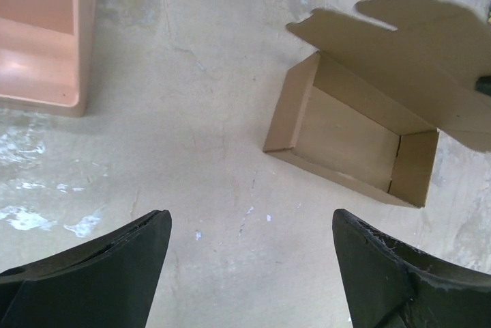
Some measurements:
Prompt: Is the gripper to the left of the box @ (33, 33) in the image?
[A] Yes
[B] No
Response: B

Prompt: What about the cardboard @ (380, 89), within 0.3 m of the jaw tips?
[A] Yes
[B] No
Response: A

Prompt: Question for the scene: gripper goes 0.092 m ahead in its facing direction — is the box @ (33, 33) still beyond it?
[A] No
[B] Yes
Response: B

